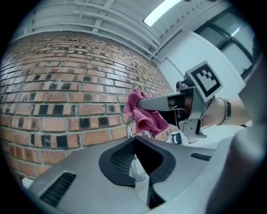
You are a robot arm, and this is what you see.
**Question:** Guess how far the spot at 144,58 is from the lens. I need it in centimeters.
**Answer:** 118.2 cm

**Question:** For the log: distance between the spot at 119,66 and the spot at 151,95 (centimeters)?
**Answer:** 40.3 cm

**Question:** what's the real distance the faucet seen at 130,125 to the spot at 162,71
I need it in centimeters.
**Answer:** 177.5 cm

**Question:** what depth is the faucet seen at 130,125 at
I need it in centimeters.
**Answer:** 21.2 cm

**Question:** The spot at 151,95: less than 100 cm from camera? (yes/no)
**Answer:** Yes

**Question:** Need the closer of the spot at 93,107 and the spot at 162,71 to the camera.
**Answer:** The spot at 93,107

